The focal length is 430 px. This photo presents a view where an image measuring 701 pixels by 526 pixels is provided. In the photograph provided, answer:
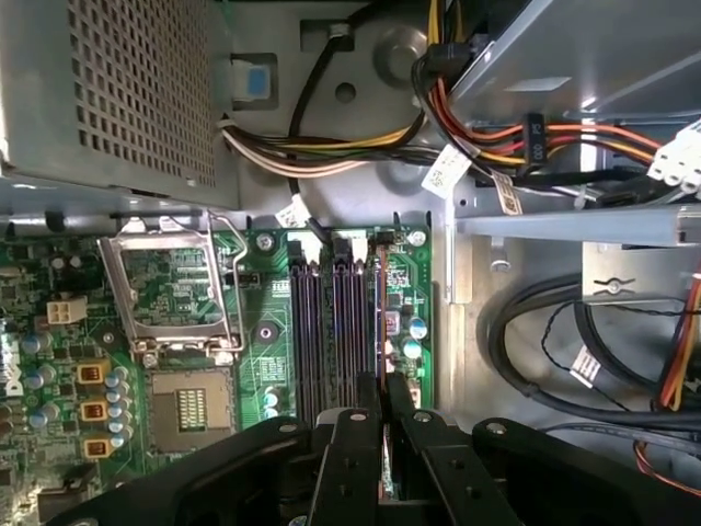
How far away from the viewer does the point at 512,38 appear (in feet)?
0.36

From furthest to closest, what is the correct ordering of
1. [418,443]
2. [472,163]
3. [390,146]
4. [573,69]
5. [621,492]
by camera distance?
[390,146], [472,163], [573,69], [418,443], [621,492]

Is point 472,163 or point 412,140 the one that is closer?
point 472,163

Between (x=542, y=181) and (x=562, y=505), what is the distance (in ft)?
0.45

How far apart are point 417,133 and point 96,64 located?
0.480 feet

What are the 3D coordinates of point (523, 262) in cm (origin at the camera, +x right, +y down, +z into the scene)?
(8.8, -0.3, 22.2)

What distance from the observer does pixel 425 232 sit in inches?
8.13

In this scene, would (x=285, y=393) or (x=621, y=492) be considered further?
(x=285, y=393)

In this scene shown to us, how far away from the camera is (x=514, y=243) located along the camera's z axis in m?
0.22

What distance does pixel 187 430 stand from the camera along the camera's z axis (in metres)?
0.21

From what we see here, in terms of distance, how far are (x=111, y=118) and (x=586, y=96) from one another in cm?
16.1

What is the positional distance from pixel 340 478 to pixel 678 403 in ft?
0.56

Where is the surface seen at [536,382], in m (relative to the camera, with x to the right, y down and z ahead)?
(0.094, 0.058, 0.219)

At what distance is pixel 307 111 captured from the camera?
0.679 ft

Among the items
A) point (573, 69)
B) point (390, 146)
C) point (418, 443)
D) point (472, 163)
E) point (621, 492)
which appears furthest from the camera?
point (390, 146)

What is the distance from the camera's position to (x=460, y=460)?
9.1 centimetres

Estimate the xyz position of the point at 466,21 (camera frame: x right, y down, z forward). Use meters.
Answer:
(0.040, -0.085, 0.148)

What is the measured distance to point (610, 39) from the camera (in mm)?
110

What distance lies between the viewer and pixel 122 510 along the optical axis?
0.249 ft

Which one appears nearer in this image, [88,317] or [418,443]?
[418,443]

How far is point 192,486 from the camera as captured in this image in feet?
0.28

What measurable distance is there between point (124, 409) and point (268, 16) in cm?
19.9

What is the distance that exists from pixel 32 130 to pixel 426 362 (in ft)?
0.60
